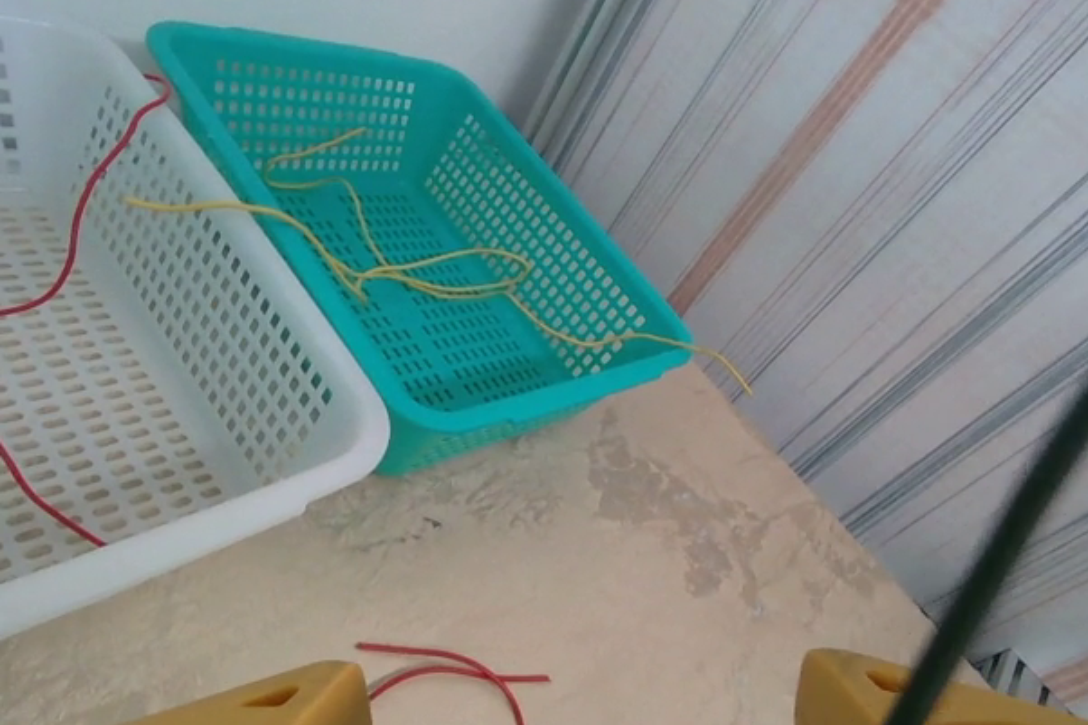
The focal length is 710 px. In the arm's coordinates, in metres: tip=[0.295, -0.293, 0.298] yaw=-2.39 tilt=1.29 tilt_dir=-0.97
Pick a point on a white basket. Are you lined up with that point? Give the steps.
White basket: pixel (199, 360)
Going straight down, the gripper lands: below the picture
Offset right in the picture ≈ -0.114 m
Offset up in the picture ≈ 0.264 m
Picture right, in the arm's axes = (cos(yaw), sin(yaw)) = (cos(-2.39), sin(-2.39)) = (-0.731, -0.683)
Picture up, in the arm's axes = (-sin(yaw), cos(yaw)) = (0.683, -0.731)
Move = offset right · picture right + offset up · picture up = -0.114 · (-0.731, -0.683) + 0.264 · (0.683, -0.731) = (0.264, -0.115) m
Target = tip + move = (0.295, -0.293) + (0.264, -0.115) = (0.559, -0.408) m
Length of the move = √(0.264² + (-0.115)²) = 0.288 m
Lined up (within 0.02 m)? 0.288 ≥ 0.02, so no
